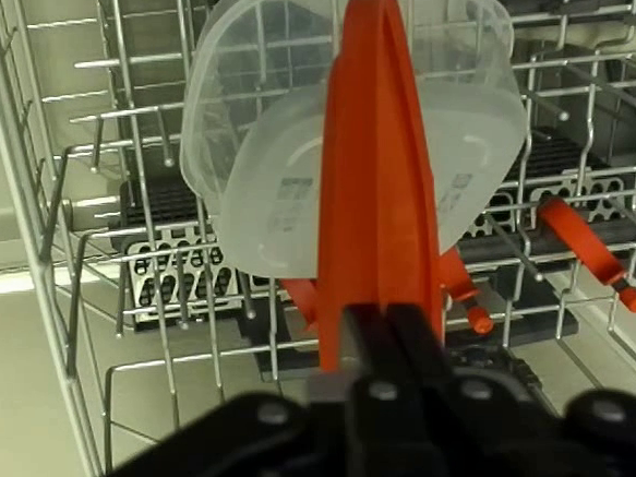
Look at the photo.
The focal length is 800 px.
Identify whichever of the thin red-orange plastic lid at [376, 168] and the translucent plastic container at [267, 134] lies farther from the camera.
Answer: the translucent plastic container
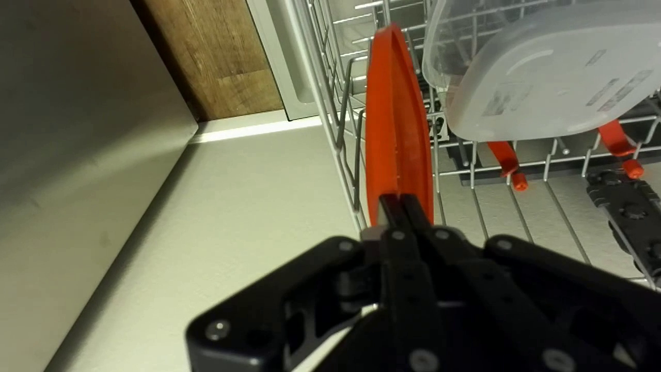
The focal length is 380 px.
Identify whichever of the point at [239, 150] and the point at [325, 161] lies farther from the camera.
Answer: the point at [239, 150]
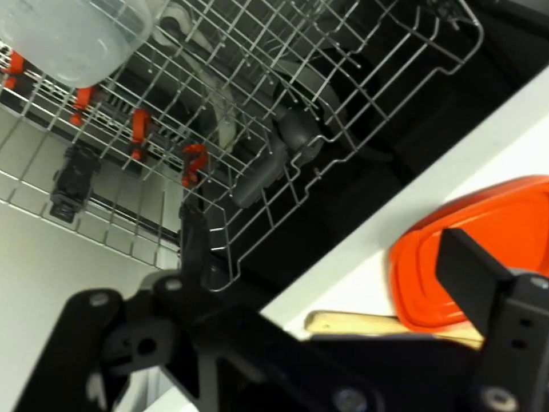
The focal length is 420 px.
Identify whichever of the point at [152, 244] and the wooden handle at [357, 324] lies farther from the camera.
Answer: the point at [152, 244]
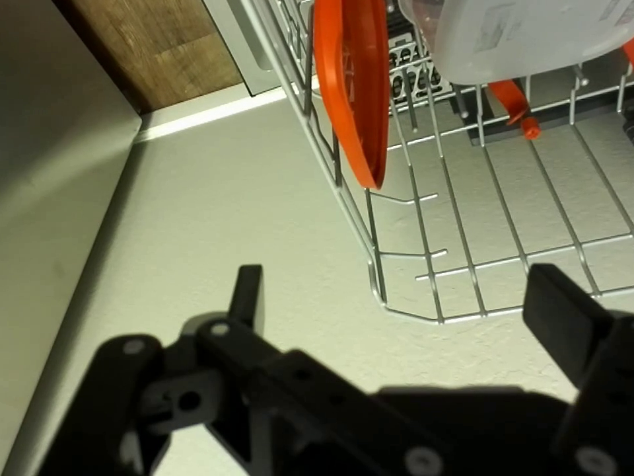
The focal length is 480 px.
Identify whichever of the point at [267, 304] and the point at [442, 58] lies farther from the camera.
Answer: the point at [267, 304]
